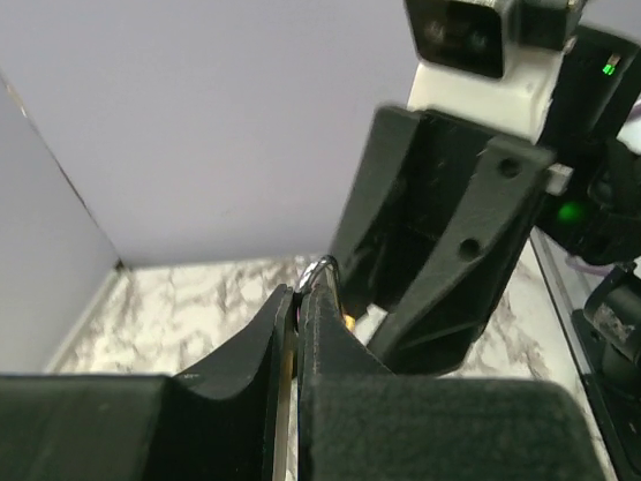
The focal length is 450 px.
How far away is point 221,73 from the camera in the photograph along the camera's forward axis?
0.630 meters

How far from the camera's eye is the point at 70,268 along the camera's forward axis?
76.5 cm

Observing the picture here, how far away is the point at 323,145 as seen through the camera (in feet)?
2.236

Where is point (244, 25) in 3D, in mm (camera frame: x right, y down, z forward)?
(-98, -279, 585)

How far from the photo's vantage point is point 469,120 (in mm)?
187

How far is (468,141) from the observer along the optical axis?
0.596 feet

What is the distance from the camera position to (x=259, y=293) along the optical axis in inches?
28.23

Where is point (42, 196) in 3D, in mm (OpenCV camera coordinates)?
(-445, -70, 718)

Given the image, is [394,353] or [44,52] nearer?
[394,353]

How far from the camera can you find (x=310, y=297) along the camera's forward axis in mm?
129

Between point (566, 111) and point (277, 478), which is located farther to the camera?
point (566, 111)

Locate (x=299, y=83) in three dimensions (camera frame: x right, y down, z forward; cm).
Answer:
(-3.0, -21.7, 62.6)

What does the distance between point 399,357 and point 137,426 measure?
153 millimetres

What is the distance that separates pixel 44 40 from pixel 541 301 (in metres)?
0.771

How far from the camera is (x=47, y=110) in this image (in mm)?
702

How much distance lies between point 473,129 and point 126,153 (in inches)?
26.84

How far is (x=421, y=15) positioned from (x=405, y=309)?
11.3 centimetres

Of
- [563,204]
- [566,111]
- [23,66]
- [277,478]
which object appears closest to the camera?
[277,478]

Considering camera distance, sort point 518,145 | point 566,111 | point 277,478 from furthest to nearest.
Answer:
point 566,111 → point 518,145 → point 277,478

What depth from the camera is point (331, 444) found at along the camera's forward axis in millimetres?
31

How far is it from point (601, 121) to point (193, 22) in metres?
0.526

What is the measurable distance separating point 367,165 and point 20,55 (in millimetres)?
688
